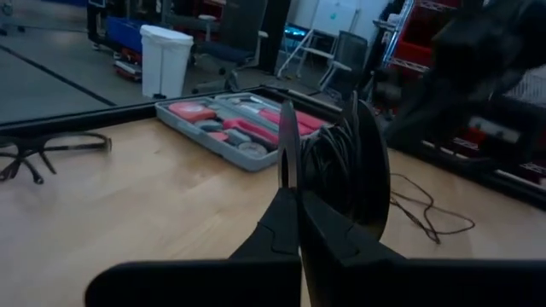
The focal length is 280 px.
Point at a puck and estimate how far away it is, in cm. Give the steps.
Position in the image: (249, 147)
Opposite edges: (240, 144), (265, 154)
Span in the image = √((265 − 240)² + (154 − 144)²) = 27 px
True span ≈ 3.8 cm
Distance = focal length × true span ÷ span in the image = 280 × 3.8 ÷ 27 = 39.4 cm
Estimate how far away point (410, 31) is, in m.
1.701
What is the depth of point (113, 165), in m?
0.298
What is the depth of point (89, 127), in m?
0.346
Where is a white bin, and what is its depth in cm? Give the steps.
Position in the image: (167, 43)
Opposite edges: (142, 61), (187, 61)
Span in the image = 187 − 142 = 45 px
True span ≈ 39.0 cm
Distance = focal length × true span ÷ span in the image = 280 × 39.0 ÷ 45 = 242.7 cm
